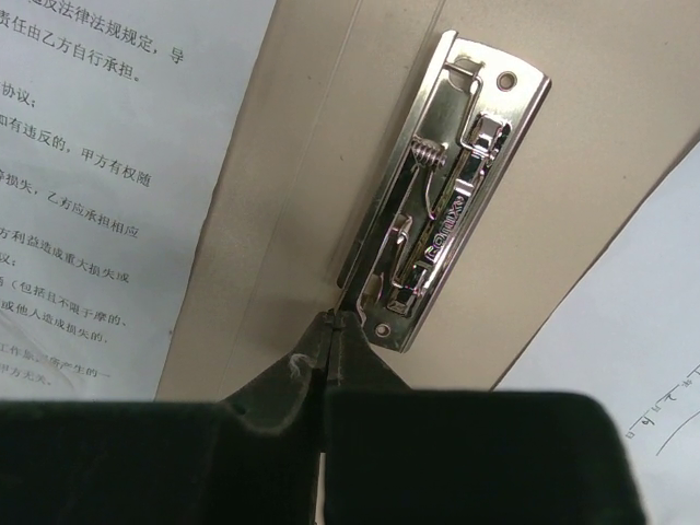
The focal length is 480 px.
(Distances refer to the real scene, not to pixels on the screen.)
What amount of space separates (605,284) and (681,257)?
0.025m

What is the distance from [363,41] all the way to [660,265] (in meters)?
0.118

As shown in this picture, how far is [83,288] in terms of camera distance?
0.157m

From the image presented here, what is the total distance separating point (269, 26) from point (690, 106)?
0.398ft

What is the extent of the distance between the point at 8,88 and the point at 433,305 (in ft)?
0.463

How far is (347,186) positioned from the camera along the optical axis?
14.4 cm

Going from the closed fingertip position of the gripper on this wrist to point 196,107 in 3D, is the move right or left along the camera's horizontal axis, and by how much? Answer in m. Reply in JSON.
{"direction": "left", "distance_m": 0.038}

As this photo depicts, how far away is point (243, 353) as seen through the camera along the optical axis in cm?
16.7

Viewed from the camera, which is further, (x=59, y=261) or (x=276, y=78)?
(x=59, y=261)

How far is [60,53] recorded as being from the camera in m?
0.130

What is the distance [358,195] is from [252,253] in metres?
0.039

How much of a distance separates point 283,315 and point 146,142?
0.224 ft

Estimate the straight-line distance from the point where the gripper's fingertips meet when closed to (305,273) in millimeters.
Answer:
19

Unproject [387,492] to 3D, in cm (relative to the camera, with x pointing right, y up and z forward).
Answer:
(0.2, -1.4, 2.9)

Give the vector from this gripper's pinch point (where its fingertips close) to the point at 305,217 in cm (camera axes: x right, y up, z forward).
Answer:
(-0.9, 3.3, -0.1)

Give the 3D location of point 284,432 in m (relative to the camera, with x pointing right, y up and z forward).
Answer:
(-0.006, -0.015, 0.042)

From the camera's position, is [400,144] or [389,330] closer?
[400,144]

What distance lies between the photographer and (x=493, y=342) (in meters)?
0.165

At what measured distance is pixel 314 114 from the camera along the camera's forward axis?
0.136 m

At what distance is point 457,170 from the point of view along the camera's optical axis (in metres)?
0.139

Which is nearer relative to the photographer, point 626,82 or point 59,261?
point 626,82

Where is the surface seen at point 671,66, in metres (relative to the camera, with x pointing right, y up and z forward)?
(0.090, 0.055, 0.130)

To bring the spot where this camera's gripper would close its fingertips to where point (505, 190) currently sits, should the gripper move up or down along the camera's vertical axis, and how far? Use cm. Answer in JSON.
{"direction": "up", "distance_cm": 4.1}

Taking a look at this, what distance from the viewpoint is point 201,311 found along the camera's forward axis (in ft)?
0.527

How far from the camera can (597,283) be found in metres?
0.155
